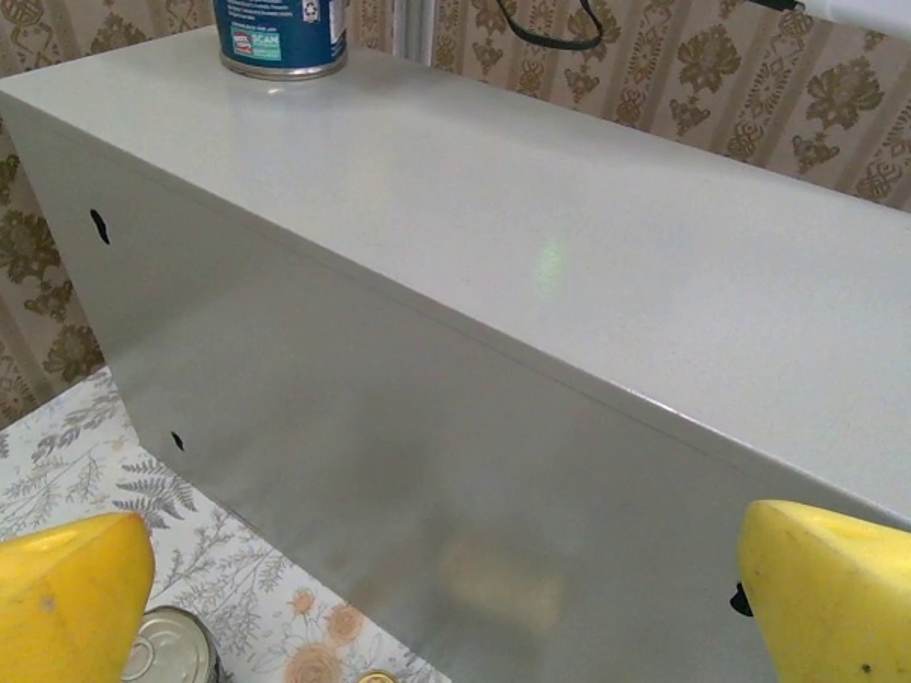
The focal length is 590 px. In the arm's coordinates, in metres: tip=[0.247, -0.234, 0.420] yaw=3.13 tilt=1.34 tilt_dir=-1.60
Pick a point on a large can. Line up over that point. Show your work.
Large can: at (278, 6)
Where the gripper would land: (429, 670)
Gap right in the picture ≈ -0.090 m
Gap up in the picture ≈ 0.330 m
Picture right, in the arm's axes = (cos(yaw), sin(yaw)) = (cos(3.13), sin(3.13)) = (-1.000, 0.012)
Picture up, in the arm's axes = (-sin(yaw), cos(yaw)) = (-0.012, -1.000)
Move = gap right × picture right + gap up × picture up = -0.090 × (-1.000, 0.012) + 0.330 × (-0.012, -1.000) = (0.086, -0.331) m
Target = tip + move = (0.247, -0.234) + (0.086, -0.331) = (0.333, -0.565) m
Distance to move = √(0.086² + (-0.331)²) = 0.342 m
Already lined up (within 0.02 m)? 0.342 ≥ 0.02, so no
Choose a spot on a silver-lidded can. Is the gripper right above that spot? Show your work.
Silver-lidded can: at (174, 649)
Where the gripper would land: (429, 670)
Gap right in the picture ≈ -0.142 m
Gap up in the picture ≈ 0.094 m
Picture right, in the arm's axes = (cos(yaw), sin(yaw)) = (cos(3.13), sin(3.13)) = (-1.000, 0.012)
Picture up, in the arm's axes = (-sin(yaw), cos(yaw)) = (-0.012, -1.000)
Move = gap right × picture right + gap up × picture up = -0.142 × (-1.000, 0.012) + 0.094 × (-0.012, -1.000) = (0.141, -0.096) m
Target = tip + move = (0.247, -0.234) + (0.141, -0.096) = (0.388, -0.330) m
Distance to move = √(0.141² + (-0.096)²) = 0.171 m
Lined up (within 0.02 m)? 0.171 ≥ 0.02, so no
